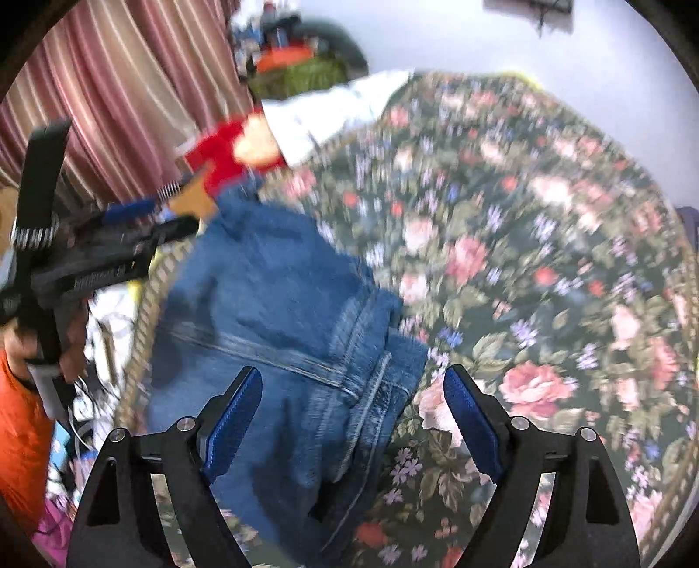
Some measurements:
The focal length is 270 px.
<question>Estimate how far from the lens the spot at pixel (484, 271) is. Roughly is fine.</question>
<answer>258 mm</answer>
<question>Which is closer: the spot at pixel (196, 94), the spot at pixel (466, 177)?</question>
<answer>the spot at pixel (466, 177)</answer>
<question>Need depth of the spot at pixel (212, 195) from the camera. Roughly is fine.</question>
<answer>451 mm</answer>
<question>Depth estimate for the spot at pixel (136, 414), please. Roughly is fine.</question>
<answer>280 mm</answer>
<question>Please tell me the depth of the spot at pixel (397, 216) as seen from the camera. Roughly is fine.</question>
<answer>334 mm</answer>
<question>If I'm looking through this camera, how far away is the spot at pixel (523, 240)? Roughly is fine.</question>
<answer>242 mm</answer>
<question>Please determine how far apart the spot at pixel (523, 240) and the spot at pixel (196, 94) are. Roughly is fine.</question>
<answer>1823 mm</answer>
